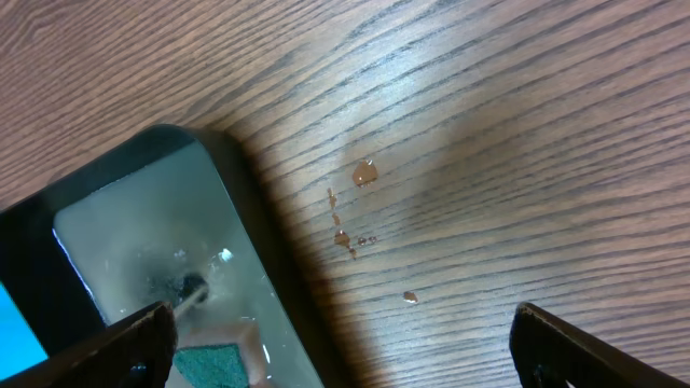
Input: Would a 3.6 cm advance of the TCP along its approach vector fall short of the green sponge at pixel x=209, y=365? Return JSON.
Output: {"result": true}
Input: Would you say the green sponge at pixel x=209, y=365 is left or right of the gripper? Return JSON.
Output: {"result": "left"}
